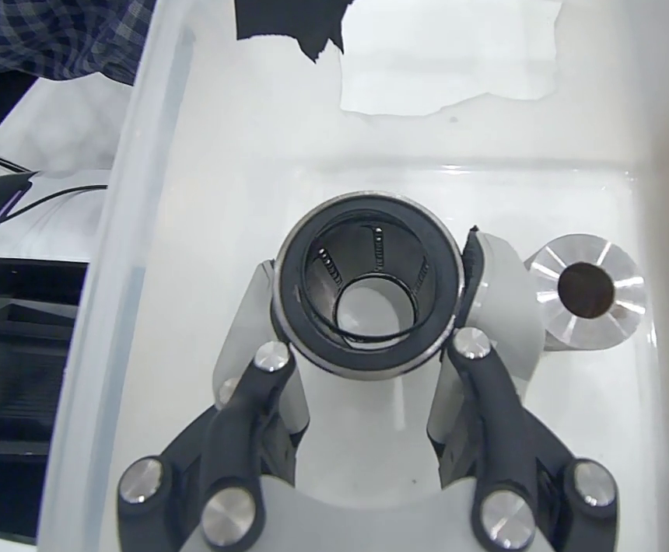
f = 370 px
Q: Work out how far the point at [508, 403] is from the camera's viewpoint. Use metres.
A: 0.073 metres
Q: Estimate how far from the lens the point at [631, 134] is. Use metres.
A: 0.140 metres
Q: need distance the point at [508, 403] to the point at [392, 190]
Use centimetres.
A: 13.0 centimetres
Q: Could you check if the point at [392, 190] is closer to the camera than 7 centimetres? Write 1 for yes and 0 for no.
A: 0
